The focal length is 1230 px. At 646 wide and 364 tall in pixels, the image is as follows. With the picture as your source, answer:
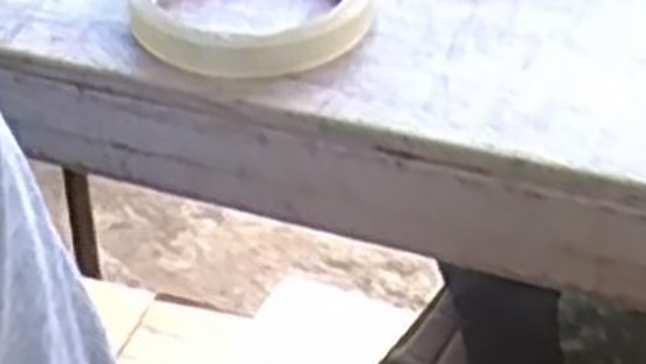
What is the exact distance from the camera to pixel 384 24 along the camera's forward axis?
45.0 cm

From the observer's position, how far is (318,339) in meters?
1.036

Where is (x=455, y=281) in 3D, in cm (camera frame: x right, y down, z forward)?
(7.6, 5.8, 72.3)

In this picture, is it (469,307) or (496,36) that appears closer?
(496,36)

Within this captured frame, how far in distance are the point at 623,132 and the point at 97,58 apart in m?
0.182

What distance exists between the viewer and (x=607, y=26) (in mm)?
447

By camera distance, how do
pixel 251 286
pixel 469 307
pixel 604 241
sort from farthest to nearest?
pixel 251 286 → pixel 469 307 → pixel 604 241

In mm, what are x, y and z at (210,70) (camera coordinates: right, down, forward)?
(-39, -39, 424)

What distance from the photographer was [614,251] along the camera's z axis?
0.390 m

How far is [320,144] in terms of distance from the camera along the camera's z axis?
409 millimetres

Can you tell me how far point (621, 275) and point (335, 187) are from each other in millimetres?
96

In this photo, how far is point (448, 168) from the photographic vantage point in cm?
39.9

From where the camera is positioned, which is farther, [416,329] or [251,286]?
[251,286]

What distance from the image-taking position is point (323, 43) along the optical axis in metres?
0.428

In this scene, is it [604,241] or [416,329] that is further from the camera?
[416,329]

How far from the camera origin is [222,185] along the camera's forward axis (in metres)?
0.430

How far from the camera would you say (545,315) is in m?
0.706

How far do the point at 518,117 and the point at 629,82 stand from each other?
4.3 cm

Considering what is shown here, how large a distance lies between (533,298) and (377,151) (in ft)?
1.078

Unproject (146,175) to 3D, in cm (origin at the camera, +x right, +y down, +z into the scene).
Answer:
(-6.3, -0.2, 43.8)

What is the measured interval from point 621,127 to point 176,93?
0.484ft

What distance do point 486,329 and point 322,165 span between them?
1.110 feet

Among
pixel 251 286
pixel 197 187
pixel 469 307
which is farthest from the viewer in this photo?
pixel 251 286
